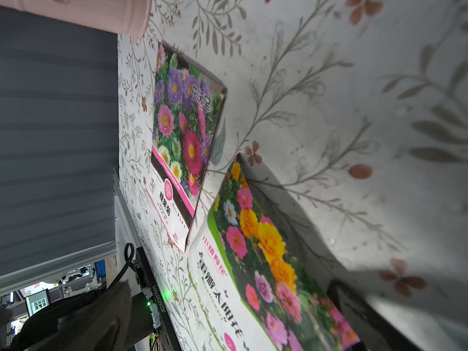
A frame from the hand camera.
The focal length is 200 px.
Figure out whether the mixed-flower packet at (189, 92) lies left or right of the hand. left
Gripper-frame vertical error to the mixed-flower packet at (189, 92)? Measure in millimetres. up 72 millimetres
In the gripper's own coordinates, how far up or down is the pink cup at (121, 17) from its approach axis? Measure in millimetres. up 130 millimetres
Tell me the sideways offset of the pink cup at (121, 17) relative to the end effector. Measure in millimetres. left 109 millimetres
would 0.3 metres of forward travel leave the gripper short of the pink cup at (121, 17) no
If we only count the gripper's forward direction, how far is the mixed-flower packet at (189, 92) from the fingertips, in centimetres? 11.2 centimetres
